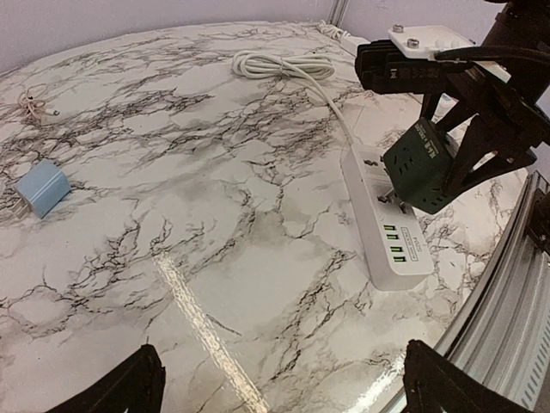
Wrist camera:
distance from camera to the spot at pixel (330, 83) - 46.4 cm
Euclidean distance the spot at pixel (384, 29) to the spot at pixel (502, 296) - 74.9 cm
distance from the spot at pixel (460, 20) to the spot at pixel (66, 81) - 83.5 cm
